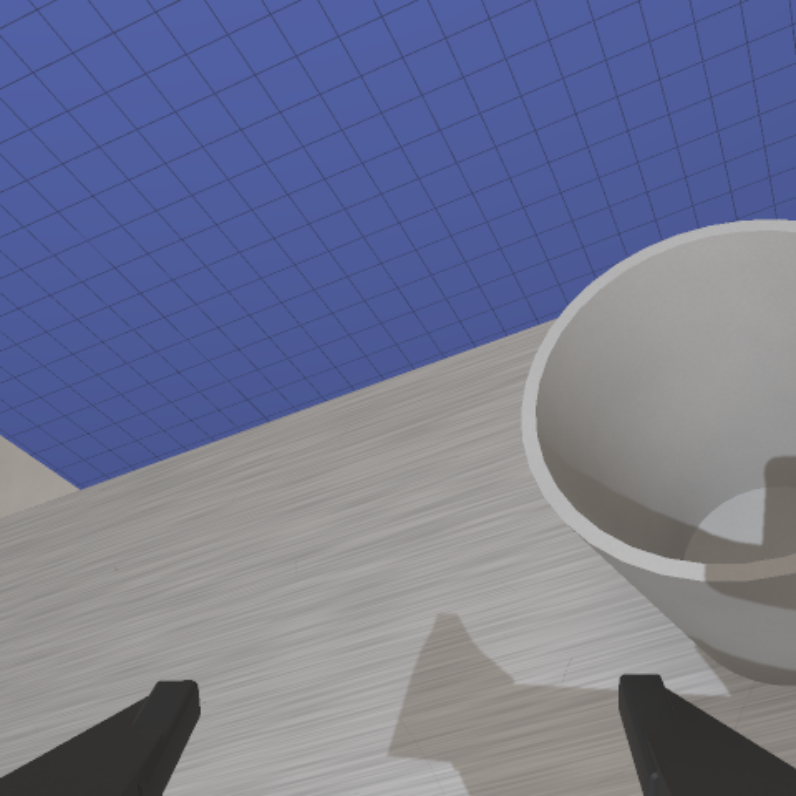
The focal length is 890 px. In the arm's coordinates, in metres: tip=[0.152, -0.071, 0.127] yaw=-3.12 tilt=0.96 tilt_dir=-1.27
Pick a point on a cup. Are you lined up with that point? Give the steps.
Cup: pixel (755, 435)
Going straight down, the gripper lands: below the image
Error right in the image ≈ 0.064 m
Error up in the image ≈ 0.076 m
Image right, in the arm's axes = (cos(yaw), sin(yaw)) = (cos(-3.12), sin(-3.12)) = (-1.000, -0.022)
Image up, in the arm's axes = (-sin(yaw), cos(yaw)) = (0.022, -1.000)
Move = error right × image right + error up × image up = 0.064 × (-1.000, -0.022) + 0.076 × (0.022, -1.000) = (-0.062, -0.077) m
New position = tip + move = (0.152, -0.071) + (-0.062, -0.077) = (0.090, -0.148) m
Distance to move = √((-0.062)² + (-0.077)²) = 0.099 m
Lined up (within 0.02 m)? 0.099 ≥ 0.02, so no
